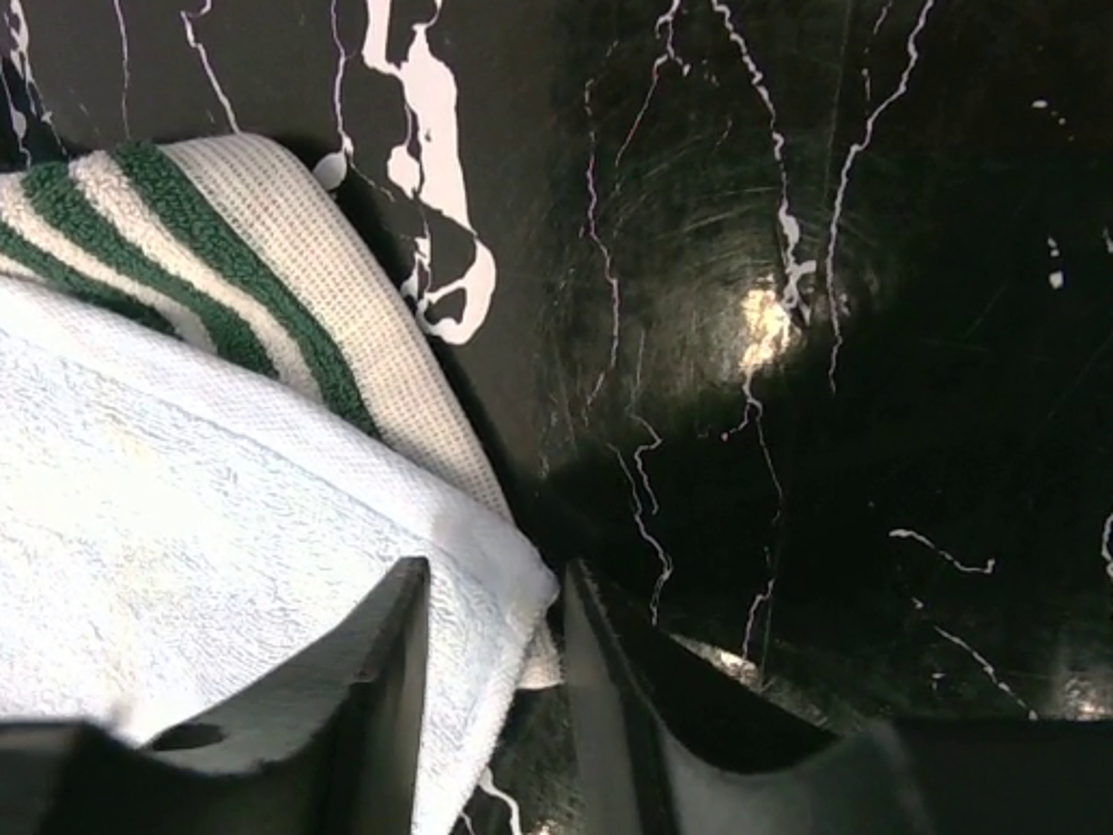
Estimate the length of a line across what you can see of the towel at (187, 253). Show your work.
Actual size: about 4.3 cm
Edge pixels: (155, 331), (237, 136)
Apparent size = sqrt((237 - 155)^2 + (331 - 136)^2) = 212 px
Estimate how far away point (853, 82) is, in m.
0.101
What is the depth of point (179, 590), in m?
0.198
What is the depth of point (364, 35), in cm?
14.2
